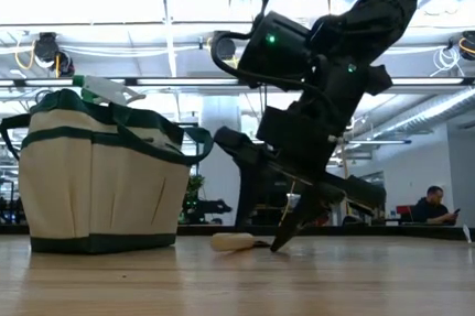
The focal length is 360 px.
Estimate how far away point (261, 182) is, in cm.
40.0
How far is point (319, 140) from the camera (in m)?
0.30
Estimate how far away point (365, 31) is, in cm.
34.6
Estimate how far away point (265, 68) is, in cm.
36.8
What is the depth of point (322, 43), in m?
0.37
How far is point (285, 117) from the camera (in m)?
0.30
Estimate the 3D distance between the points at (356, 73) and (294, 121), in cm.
10.8
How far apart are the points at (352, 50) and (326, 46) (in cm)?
2.6
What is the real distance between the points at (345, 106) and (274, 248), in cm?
15.6
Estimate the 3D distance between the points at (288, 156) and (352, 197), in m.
0.09
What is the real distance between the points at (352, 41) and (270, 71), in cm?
8.6
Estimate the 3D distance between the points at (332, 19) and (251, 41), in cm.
7.9
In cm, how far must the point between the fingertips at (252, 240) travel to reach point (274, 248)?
2.6
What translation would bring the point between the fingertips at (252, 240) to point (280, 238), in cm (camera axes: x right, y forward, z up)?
2.3, -2.0, 0.5
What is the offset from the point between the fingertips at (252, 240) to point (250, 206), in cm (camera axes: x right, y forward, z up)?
0.1, 2.0, 3.4
